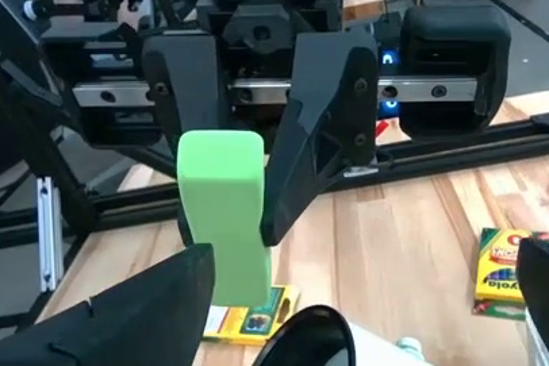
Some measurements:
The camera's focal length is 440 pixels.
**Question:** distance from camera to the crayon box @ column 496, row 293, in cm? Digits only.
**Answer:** 42.6

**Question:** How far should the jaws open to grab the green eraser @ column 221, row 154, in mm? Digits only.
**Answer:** 19

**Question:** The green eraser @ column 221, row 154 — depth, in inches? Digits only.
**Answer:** 4.3

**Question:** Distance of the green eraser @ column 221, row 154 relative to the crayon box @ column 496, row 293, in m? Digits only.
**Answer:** 0.383

